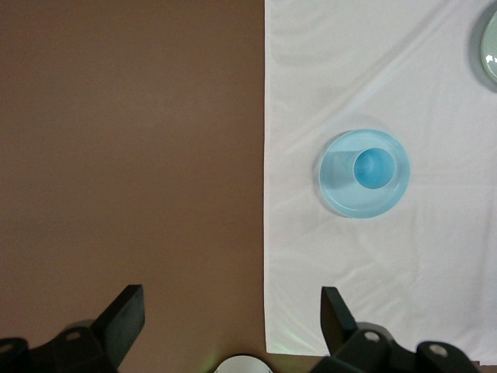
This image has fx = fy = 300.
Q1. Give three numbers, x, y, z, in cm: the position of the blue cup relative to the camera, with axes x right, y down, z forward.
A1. (24.7, -4.2, 60.6)

